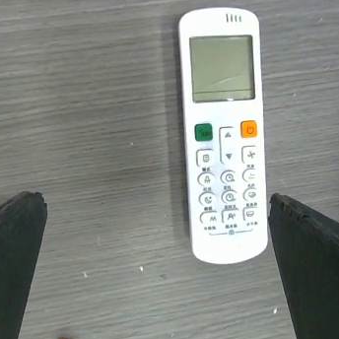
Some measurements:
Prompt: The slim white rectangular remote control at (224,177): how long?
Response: 14.4 cm

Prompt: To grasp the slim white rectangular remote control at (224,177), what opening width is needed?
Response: 4.5 cm

